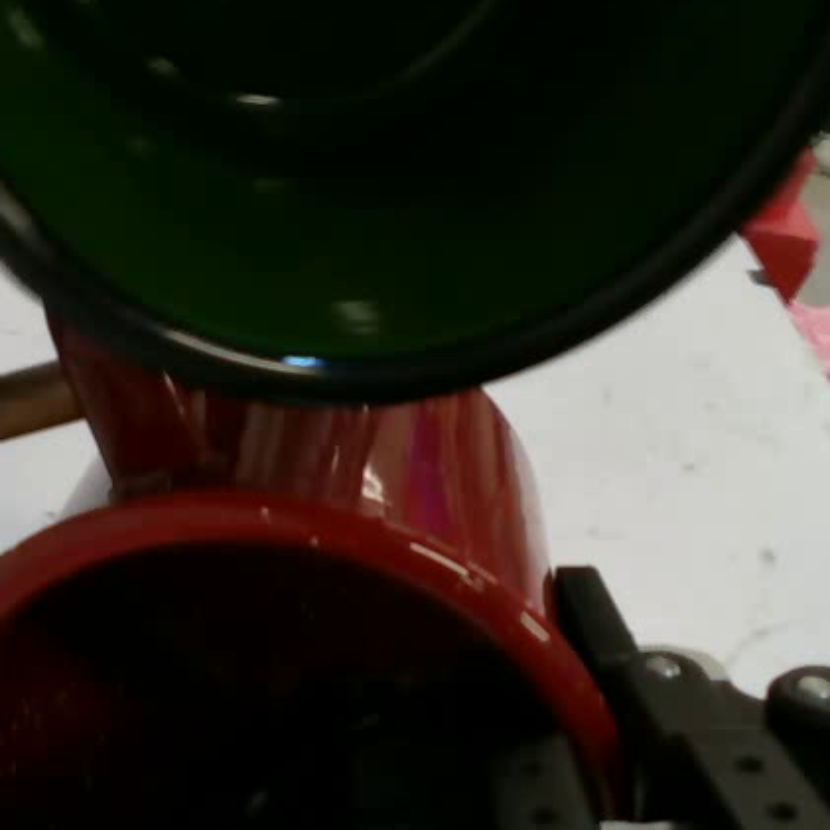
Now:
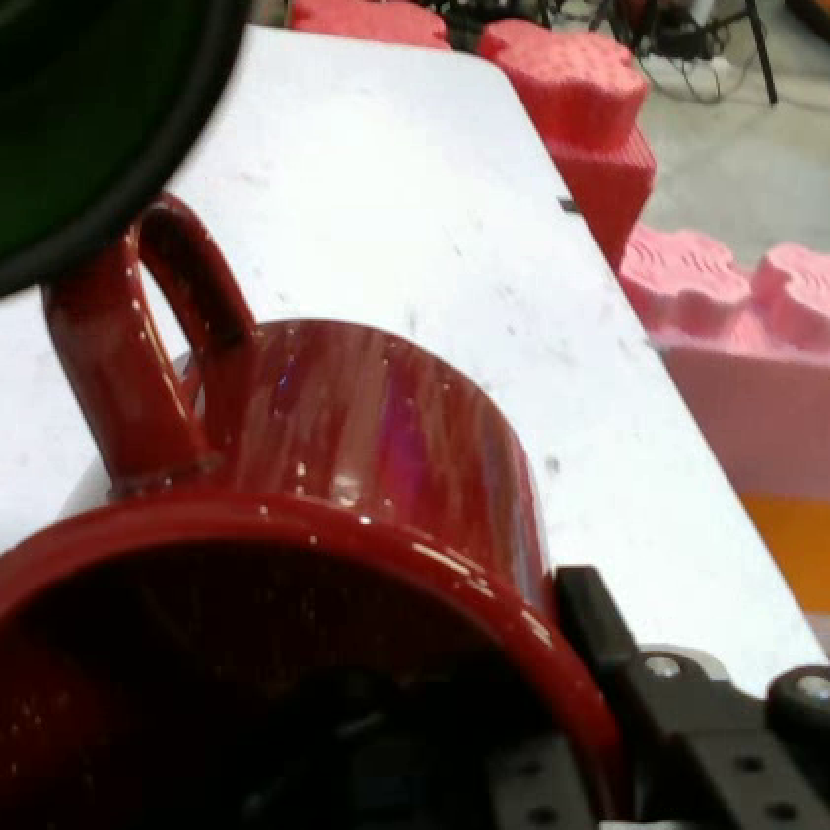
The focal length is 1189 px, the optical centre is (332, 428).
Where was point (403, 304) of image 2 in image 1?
[599, 376]
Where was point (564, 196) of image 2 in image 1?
[754, 267]
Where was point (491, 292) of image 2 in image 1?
[686, 365]
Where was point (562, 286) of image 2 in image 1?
[759, 363]
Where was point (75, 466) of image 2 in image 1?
hidden
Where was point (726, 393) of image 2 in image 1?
out of view
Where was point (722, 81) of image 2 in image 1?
out of view
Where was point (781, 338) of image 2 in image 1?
out of view
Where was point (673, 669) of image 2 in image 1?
on the gripper
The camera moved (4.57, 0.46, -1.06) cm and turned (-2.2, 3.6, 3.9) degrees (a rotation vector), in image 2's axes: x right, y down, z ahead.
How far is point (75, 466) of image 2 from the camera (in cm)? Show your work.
In image 1: hidden, so can't triangulate
Depth ≈ 40.0 cm
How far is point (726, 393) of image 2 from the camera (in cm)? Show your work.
In image 1: out of view, so can't triangulate
Depth ≈ 103.2 cm
